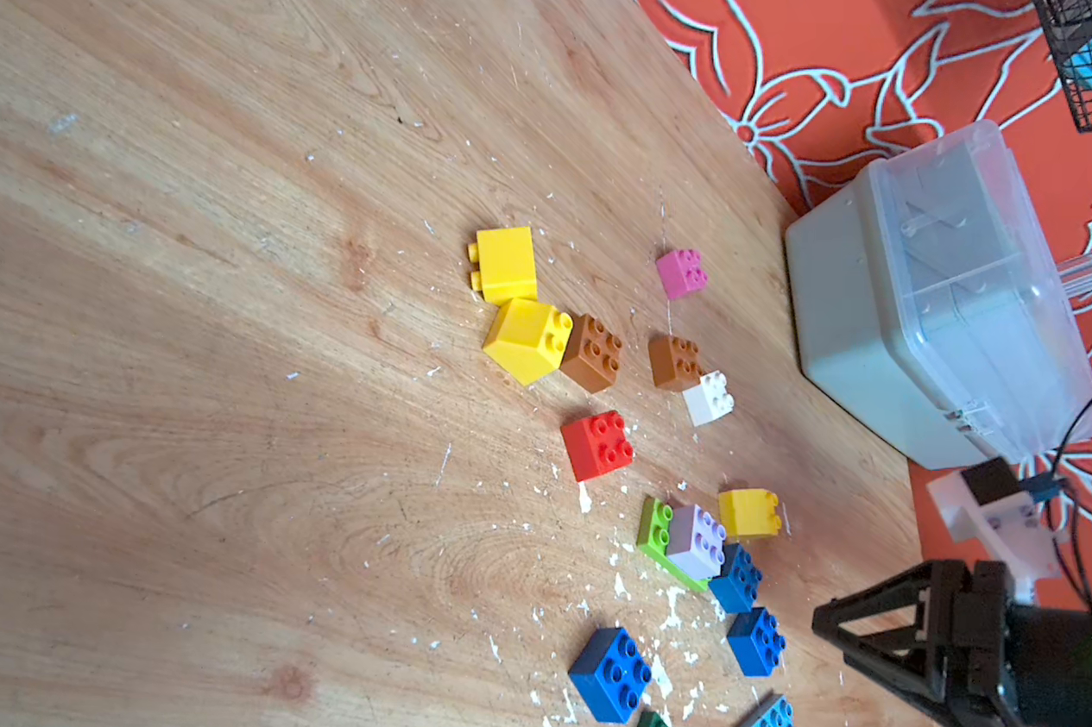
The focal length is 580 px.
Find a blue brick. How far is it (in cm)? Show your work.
Position in the image: (609, 674)
Edge pixels: (581, 695), (641, 658)
Size in the image = √((641 − 581)² + (695 − 658)²) = 70 px
True size ≈ 3.8 cm
Distance from the camera = focal length × true size / size in the image = 580 × 3.8 / 70 = 31.5 cm
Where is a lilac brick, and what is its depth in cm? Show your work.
Position in the image: (696, 530)
Edge pixels: (691, 577), (702, 509)
Size in the image = √((702 − 691)² + (577 − 509)²) = 69 px
True size ≈ 4.1 cm
Distance from the camera = focal length × true size / size in the image = 580 × 4.1 / 69 = 34.5 cm
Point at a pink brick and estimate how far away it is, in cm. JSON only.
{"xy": [684, 275], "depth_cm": 45.0}
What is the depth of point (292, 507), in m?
0.222
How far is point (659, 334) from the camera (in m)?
0.437
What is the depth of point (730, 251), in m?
0.565
